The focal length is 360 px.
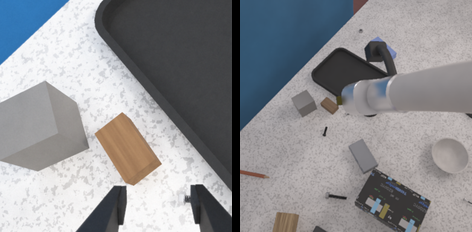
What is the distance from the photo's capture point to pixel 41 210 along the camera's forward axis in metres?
0.27

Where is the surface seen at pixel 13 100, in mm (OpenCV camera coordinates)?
(-70, -11, 256)

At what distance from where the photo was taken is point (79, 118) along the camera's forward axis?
0.920 feet

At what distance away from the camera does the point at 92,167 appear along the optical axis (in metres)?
0.27

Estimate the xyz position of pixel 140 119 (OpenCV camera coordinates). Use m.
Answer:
(0.018, 0.002, 0.264)

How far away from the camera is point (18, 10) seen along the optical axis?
0.68 metres

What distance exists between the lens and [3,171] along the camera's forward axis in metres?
0.30

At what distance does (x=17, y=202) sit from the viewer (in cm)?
28.3

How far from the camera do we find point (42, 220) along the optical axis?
270mm

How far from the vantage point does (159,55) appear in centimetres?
27.0

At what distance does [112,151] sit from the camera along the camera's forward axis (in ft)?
0.81

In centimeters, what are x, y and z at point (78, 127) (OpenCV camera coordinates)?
(-2.8, 0.8, 27.0)
